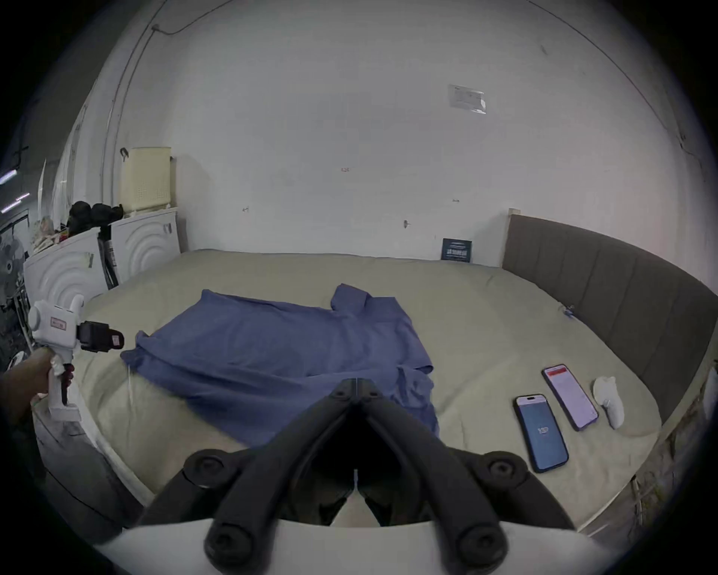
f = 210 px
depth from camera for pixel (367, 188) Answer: 105.7 centimeters
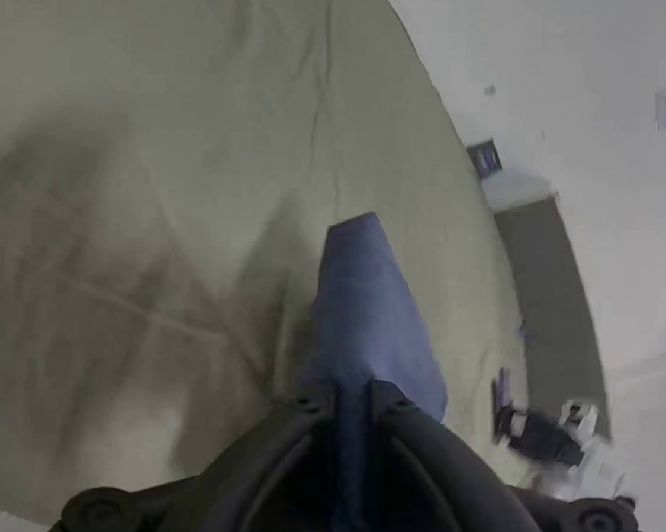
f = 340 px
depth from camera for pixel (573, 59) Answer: 82.4 centimeters
